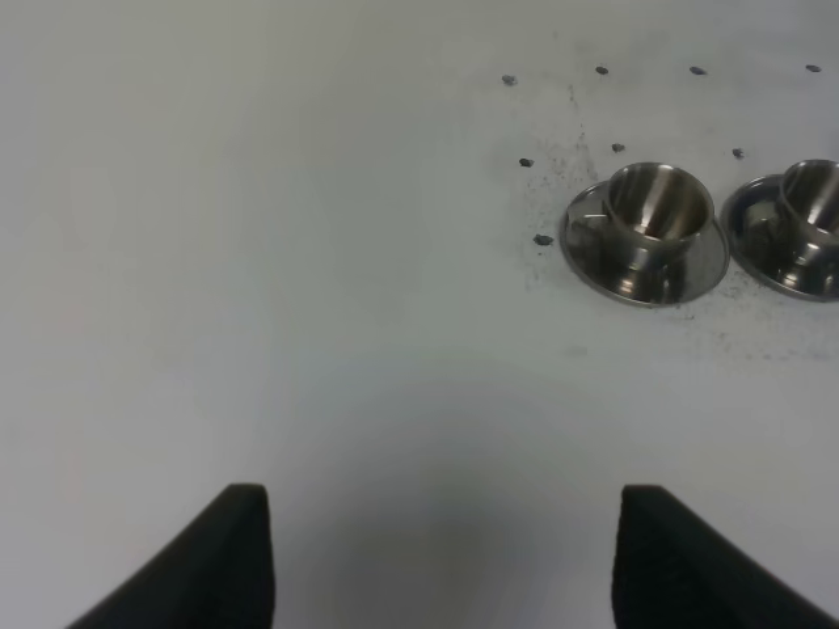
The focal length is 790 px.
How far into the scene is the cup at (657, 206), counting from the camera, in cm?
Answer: The distance between the lens and the cup at (657, 206) is 45.0 centimeters.
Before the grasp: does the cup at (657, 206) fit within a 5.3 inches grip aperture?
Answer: yes
